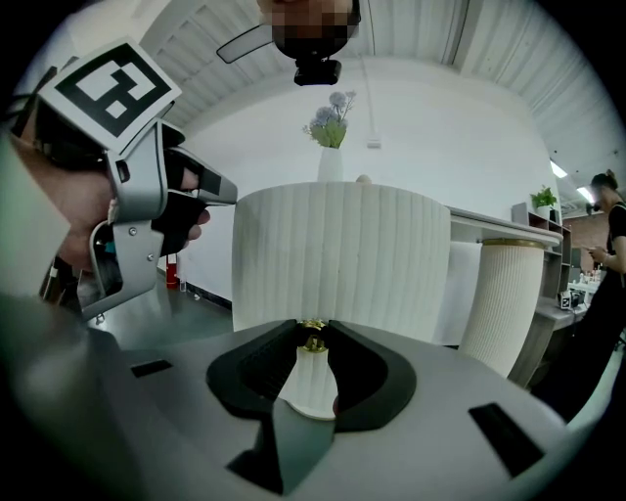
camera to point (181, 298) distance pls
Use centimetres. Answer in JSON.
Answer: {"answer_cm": 119.2}
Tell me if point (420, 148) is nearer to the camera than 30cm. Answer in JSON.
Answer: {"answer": false}
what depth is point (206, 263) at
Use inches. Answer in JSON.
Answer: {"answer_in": 49.1}
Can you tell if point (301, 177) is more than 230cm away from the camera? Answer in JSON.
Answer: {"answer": false}
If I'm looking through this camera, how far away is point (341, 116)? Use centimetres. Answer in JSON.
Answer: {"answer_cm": 33.0}
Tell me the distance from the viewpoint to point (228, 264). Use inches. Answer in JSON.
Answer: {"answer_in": 45.3}
